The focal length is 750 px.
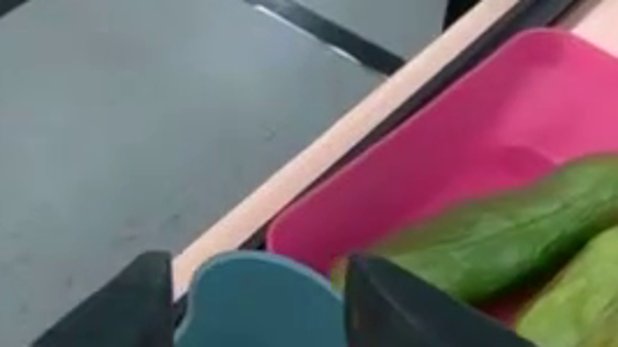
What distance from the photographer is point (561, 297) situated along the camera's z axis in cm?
29.5

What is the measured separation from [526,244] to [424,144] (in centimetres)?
5.8

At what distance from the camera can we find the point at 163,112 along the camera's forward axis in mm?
1502

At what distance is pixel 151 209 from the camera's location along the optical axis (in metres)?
1.35

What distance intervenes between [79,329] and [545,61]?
322 mm

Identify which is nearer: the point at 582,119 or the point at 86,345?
the point at 86,345

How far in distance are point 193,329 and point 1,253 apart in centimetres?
112.4

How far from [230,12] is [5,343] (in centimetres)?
89.9

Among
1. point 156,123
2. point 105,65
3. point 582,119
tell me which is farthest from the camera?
point 105,65

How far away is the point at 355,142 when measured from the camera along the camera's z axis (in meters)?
0.38

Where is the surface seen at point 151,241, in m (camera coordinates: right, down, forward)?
(-0.281, 0.121, 1.306)

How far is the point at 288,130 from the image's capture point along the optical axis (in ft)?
4.88

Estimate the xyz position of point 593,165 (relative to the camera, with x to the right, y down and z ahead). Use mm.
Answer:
(119, -4, 343)

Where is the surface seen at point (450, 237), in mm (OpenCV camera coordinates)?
(55, 25, 313)

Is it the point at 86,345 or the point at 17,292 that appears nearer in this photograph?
the point at 86,345

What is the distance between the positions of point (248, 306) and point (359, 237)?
80 millimetres

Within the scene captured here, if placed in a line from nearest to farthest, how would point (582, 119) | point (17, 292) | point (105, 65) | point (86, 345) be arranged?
point (86, 345)
point (582, 119)
point (17, 292)
point (105, 65)

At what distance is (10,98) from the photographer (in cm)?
150.3

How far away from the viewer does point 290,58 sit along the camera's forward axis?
1614mm

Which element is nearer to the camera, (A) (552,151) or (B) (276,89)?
(A) (552,151)

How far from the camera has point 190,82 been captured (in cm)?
155.8

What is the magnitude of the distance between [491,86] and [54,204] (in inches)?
44.53

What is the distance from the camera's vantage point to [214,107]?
1514 mm
